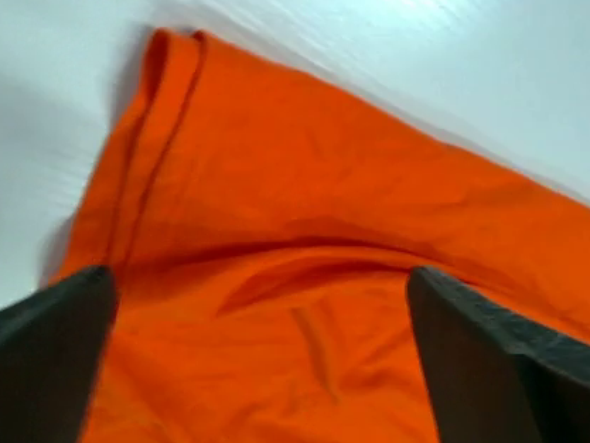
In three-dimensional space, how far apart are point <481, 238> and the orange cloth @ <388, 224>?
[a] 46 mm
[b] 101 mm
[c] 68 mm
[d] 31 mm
c
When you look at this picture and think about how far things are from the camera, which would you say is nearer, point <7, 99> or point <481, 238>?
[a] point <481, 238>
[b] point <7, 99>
b
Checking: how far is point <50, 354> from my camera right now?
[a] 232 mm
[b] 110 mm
b
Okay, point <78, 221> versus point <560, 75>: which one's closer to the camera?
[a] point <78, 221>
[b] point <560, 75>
a
